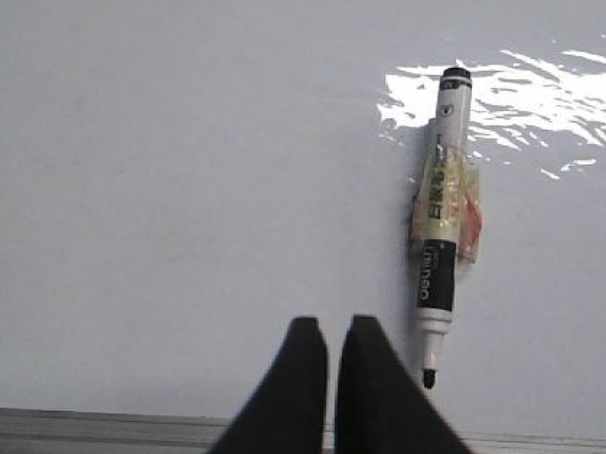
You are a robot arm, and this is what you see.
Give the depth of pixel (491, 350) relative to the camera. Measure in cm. approx. 30.2 cm
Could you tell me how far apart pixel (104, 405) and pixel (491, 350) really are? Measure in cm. approx. 15.9 cm
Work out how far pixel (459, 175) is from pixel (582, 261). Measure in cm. approx. 7.0 cm
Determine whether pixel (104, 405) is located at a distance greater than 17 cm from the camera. yes
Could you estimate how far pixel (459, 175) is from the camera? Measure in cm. approx. 29.6 cm
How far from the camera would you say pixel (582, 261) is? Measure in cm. approx. 31.2 cm
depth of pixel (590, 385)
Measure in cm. approx. 29.7 cm
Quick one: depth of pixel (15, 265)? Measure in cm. approx. 31.3 cm
